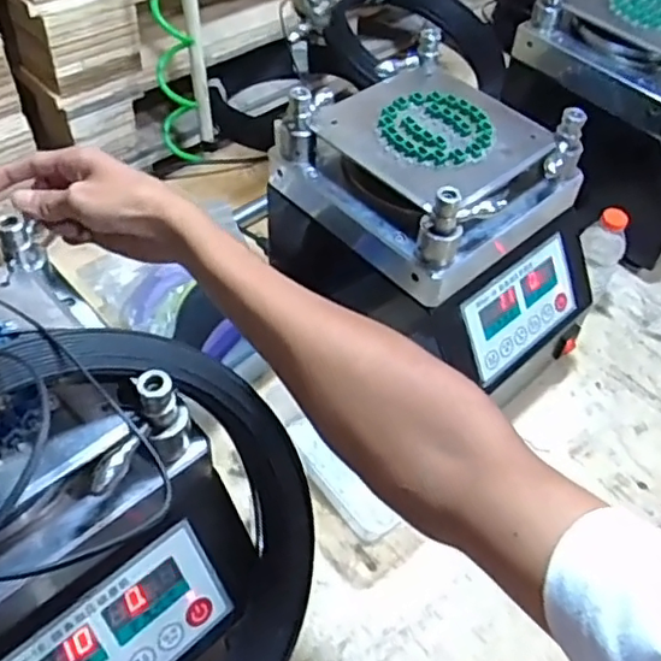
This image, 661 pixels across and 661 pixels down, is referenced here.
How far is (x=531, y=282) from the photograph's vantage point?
67.1cm

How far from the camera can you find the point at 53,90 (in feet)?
2.940

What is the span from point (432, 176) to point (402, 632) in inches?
15.49

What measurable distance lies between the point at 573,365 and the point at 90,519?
1.885 feet

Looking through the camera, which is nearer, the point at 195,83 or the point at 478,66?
the point at 195,83

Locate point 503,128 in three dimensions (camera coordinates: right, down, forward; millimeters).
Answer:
(160, -187, 629)

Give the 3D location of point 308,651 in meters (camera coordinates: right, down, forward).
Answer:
(-0.017, 0.268, 0.614)

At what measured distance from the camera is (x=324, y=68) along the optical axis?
113.5 cm

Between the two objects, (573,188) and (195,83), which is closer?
(573,188)

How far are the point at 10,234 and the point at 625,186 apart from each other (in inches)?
27.04

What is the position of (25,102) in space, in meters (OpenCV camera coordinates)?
(-0.411, -0.309, 0.944)

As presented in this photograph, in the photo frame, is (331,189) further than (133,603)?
Yes

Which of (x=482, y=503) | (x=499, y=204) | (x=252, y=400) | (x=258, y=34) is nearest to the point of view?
(x=482, y=503)

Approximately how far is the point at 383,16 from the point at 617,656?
1341 millimetres

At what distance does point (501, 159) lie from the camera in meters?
0.605

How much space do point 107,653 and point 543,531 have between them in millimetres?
301

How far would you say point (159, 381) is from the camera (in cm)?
41.7

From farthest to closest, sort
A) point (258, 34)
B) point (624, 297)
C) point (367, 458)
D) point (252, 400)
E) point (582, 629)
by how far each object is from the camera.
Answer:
point (258, 34), point (624, 297), point (252, 400), point (367, 458), point (582, 629)

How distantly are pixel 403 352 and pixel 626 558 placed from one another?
6.21 inches

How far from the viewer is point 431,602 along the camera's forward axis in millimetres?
642

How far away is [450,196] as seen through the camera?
53.0 cm

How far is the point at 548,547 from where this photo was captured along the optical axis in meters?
0.308

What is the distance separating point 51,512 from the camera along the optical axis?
0.428m
